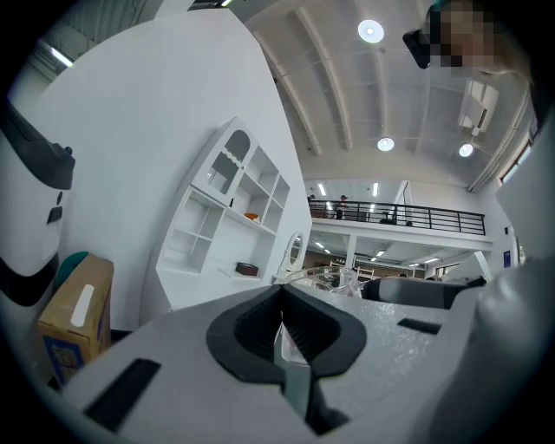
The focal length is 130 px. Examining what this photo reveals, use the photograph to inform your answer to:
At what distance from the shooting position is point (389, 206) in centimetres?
342.6

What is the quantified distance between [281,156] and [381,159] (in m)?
4.190

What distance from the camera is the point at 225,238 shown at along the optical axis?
46.40 inches

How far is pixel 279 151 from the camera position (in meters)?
1.693

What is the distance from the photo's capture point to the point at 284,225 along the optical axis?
2.029m

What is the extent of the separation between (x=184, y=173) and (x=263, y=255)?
1.100m

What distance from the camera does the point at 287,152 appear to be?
185.1 centimetres

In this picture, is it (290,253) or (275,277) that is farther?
(290,253)

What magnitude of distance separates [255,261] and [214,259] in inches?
19.07

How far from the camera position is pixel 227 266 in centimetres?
121.8

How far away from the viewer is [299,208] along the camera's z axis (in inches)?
93.78

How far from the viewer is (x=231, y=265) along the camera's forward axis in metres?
1.263

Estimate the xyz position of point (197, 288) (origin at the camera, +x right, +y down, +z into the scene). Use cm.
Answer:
(-44.5, 36.9, 60.4)

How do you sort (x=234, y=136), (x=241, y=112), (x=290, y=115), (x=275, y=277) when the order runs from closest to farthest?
(x=234, y=136), (x=241, y=112), (x=275, y=277), (x=290, y=115)

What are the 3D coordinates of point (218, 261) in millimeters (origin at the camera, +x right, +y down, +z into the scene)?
(-561, 376, 1124)

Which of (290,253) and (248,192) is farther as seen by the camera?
(290,253)

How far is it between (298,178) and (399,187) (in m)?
3.963

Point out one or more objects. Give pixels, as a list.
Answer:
- cup (334, 280)
